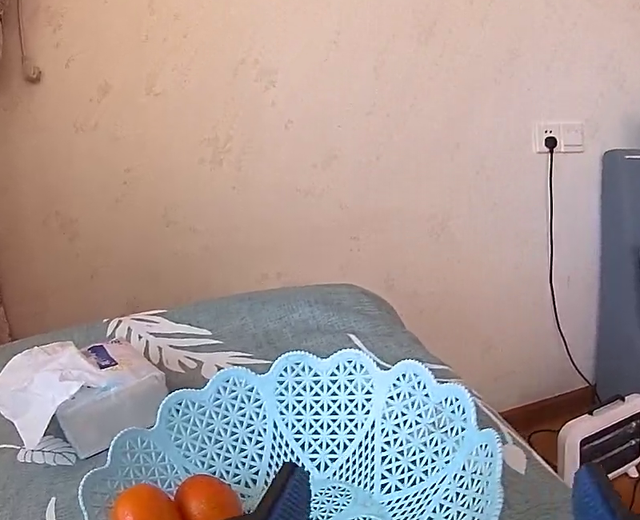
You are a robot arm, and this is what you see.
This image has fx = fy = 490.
Operator: How far is the point at (399, 146) from me, looking through this camera?
Robot: 1.21 metres.
Operator: Let me know whether the point at (103, 324) is farther from the camera than 0.4 metres. Reply YES or NO.
Robot: YES.
Operator: How far off is the point at (522, 410) from the point at (615, 263)?
Robot: 0.56 metres.
Operator: Checking: how far is the point at (378, 239) from the point at (103, 324)?
Robot: 0.82 metres.
Operator: Could you estimate how far the point at (378, 239) is from the camera?
Robot: 1.24 metres.
